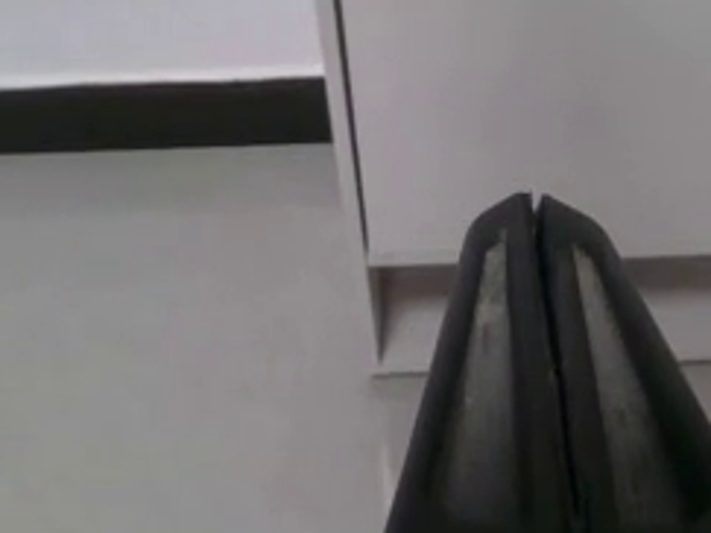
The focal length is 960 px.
In this image, which is closer: pixel [21, 452] or pixel [340, 65]?
(1) pixel [21, 452] (2) pixel [340, 65]
(2)
How far is pixel [340, 68] from where the picture was taken?
(1) 0.949 metres (2) 0.441 metres (3) 0.205 metres
(2)
Give me the depth of pixel [250, 98].
(1) 0.367 metres (2) 0.739 metres (3) 1.486 metres (4) 2.987 metres
(2)
Report the depth value at pixel [144, 431].
(1) 0.223 metres (2) 0.637 metres (3) 0.448 metres (4) 0.316 metres
(2)
In this picture, how far from the camera is pixel [615, 209]?
(1) 0.936 metres (2) 0.515 metres (3) 1.703 metres (4) 3.099 metres
(2)
Measure how far pixel [349, 127] and pixel [340, 65] are from each other.
(1) 0.036 metres (2) 0.023 metres (3) 0.056 metres
(1)
Pixel [144, 431] from pixel [340, 68], distance?
(1) 0.203 metres (2) 0.307 metres
(2)
